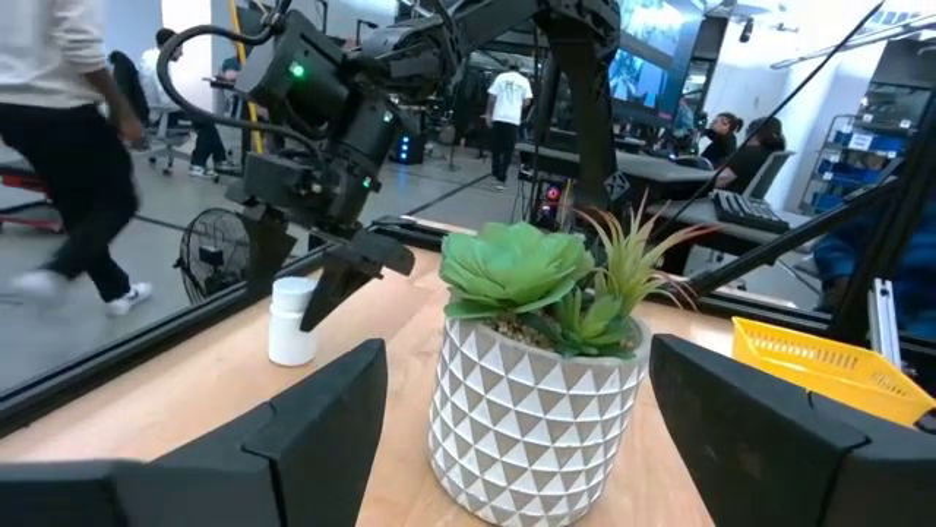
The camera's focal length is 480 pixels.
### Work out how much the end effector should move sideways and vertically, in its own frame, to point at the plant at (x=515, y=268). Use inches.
0.6 to the right and 1.5 down

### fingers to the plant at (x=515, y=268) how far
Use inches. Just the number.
6.4

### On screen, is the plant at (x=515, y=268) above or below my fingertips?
above

